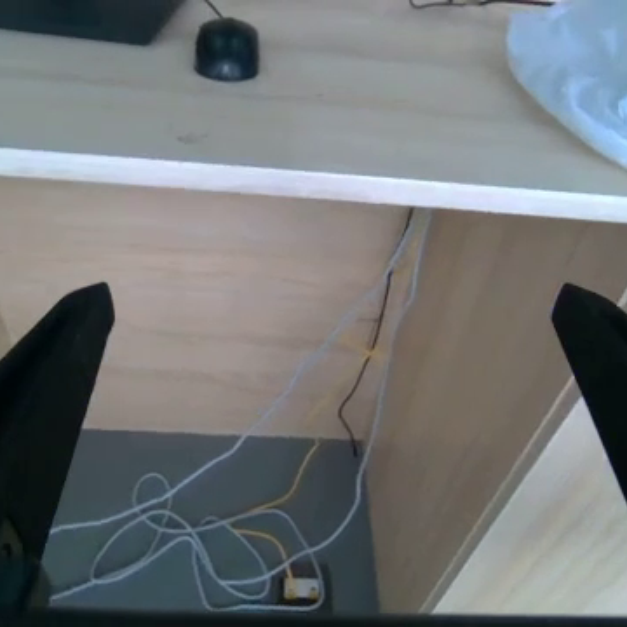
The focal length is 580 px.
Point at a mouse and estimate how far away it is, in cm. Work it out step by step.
Pixel: (223, 42)
Opposite edges: (195, 49), (258, 49)
Apparent size = 258 − 195 = 63 px
Real size ≈ 4.5 cm
Depth = focal length × real size / apparent size = 580 × 4.5 / 63 = 41.4 cm
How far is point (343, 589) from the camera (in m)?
1.075
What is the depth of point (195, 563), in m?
1.088
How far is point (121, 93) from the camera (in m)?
0.370
